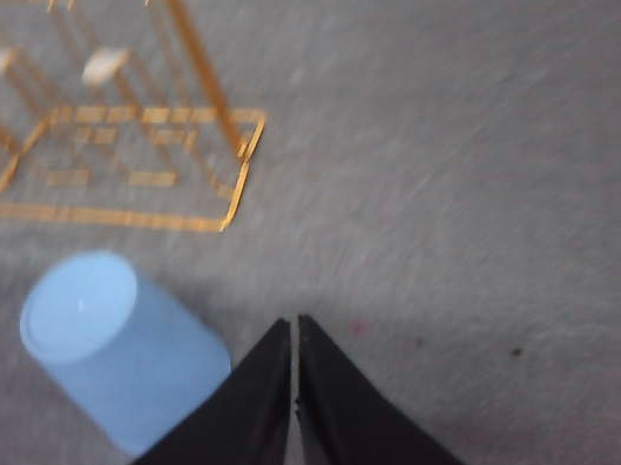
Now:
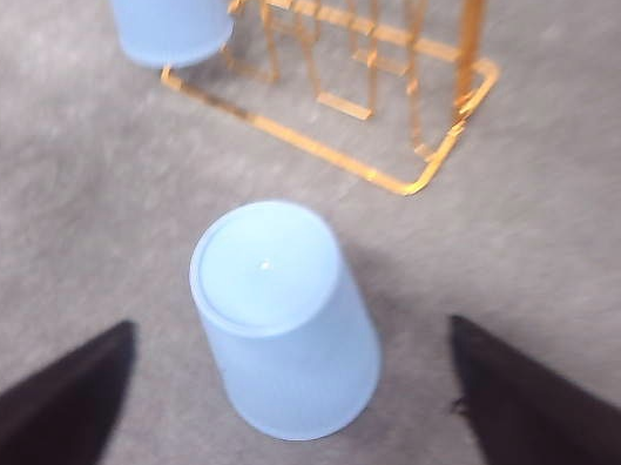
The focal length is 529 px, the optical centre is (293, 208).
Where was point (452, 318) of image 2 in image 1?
[278, 306]
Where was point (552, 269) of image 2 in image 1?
[338, 242]
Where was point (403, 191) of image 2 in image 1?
[217, 227]
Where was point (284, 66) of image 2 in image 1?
[97, 164]
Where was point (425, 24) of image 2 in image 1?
[203, 97]
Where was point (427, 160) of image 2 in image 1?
[229, 198]
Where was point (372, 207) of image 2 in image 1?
[196, 247]
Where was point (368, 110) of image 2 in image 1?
[172, 178]
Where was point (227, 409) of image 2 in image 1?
[114, 454]
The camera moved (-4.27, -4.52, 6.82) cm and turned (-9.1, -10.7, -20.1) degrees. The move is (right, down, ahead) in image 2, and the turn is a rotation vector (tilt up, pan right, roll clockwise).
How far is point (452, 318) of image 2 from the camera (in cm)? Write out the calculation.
Match in image 1: (278, 306)
Lens distortion: small
Corrected for the turn = (278, 306) rotated by (9.1, 10.7, 20.1) degrees = (357, 229)
Parallax in x = 357 − 452 = -95 px
Pixels from centre = 357 − 293 = 64 px
Depth = (focal length × move right − pixels from centre × move ahead) / parallax = (529 × (-4.27) − 64 × 6.82) / (-95) = (-2258.83 − 436.48) / (-95) = -2695.31 / (-95) = 28.4 cm
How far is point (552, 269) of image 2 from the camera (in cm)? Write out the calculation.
Match in image 1: (338, 242)
Lens distortion: small
Corrected for the turn = (338, 242) rotated by (9.1, 10.7, 20.1) degrees = (438, 191)
Parallax in x = 438 − 552 = -114 px
Pixels from centre = 438 − 293 = 145 px
Depth = (focal length × move right − pixels from centre × move ahead) / parallax = (529 × (-4.27) − 145 × 6.82) / (-114) = (-2258.83 − 988.9) / (-114) = -3247.73 / (-114) = 28.5 cm
